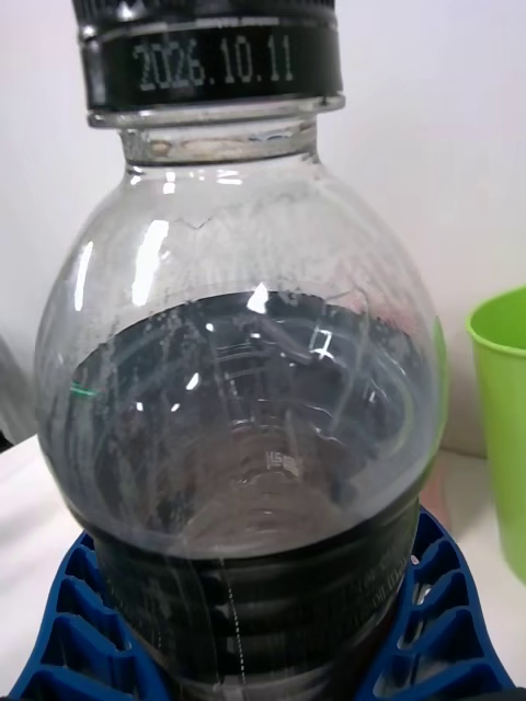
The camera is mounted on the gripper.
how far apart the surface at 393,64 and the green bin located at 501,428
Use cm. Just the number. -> 33.8
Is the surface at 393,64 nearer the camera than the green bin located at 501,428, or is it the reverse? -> green bin located at 501,428
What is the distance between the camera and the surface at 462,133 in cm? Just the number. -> 38.3
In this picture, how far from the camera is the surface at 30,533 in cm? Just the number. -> 62.8
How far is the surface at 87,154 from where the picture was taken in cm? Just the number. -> 78.8
